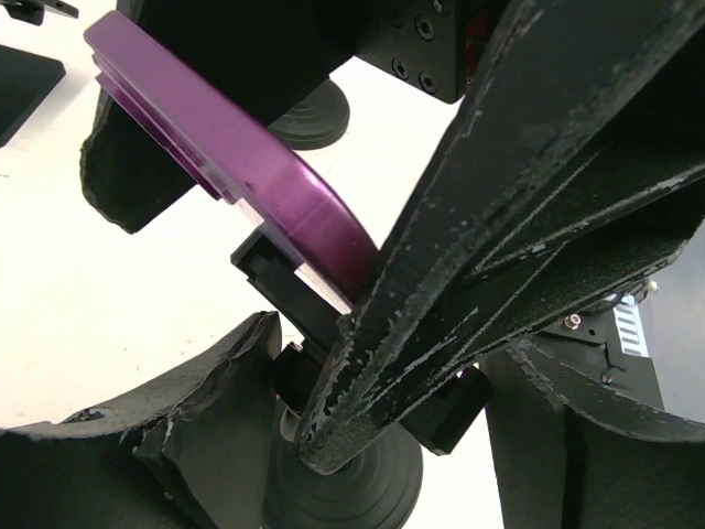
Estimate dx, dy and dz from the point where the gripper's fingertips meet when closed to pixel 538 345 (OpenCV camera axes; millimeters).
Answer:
(148, 49, 248)

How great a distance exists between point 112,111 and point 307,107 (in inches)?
16.16

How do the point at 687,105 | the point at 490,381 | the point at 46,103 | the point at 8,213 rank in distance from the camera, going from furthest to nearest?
the point at 46,103 → the point at 8,213 → the point at 490,381 → the point at 687,105

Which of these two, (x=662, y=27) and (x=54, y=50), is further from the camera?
(x=54, y=50)

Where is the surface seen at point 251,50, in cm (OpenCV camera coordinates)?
(-2.3, -4.9, 11.1)

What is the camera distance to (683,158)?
6.9 cm

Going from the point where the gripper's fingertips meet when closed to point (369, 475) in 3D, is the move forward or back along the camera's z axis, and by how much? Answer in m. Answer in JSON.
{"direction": "forward", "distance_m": 0.159}

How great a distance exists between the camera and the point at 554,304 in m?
0.085

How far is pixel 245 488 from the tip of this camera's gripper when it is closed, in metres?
0.061

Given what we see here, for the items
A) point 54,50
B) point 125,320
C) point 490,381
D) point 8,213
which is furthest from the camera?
point 54,50

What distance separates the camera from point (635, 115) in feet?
0.237

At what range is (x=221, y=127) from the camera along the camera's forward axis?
7.0 cm

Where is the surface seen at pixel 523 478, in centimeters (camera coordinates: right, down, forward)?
(3.6, 4.5, 9.8)

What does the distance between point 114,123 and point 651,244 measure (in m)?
0.106

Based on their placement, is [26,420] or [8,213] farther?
[8,213]

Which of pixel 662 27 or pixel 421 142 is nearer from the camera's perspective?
pixel 662 27

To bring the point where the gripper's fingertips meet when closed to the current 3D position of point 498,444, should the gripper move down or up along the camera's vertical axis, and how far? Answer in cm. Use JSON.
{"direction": "down", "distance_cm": 2.6}

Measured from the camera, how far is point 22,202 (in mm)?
382

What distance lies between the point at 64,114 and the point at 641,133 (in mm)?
484

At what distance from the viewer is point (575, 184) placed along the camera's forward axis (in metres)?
0.072

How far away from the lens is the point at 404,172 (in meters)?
0.479

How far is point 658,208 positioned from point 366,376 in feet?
0.192

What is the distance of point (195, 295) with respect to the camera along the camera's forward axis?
0.365m

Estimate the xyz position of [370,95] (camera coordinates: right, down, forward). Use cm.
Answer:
(2.1, -19.0, 54.0)

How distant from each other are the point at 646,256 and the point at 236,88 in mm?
95

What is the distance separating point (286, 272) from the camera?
0.385 ft

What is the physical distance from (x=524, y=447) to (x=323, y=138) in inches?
16.29
